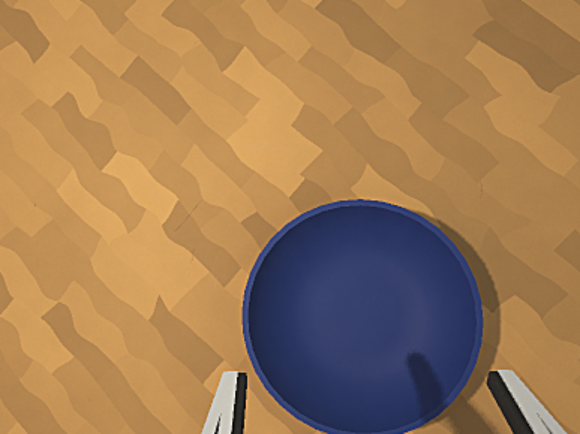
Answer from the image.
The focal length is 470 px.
The actual distance between the spot at pixel (x=119, y=261) and the bowl @ (x=361, y=319) is close to 14.0 cm.
Seen from the camera, the spot at pixel (x=62, y=264) lies at a depth of 27.0 cm.
Looking through the camera, the spot at pixel (x=272, y=115) is about 27.0 cm away.
The segment joining the spot at pixel (x=272, y=115) and the spot at pixel (x=426, y=312) has a length of 13.6 cm.
The spot at pixel (x=330, y=220) sits 23.9 cm from the camera.
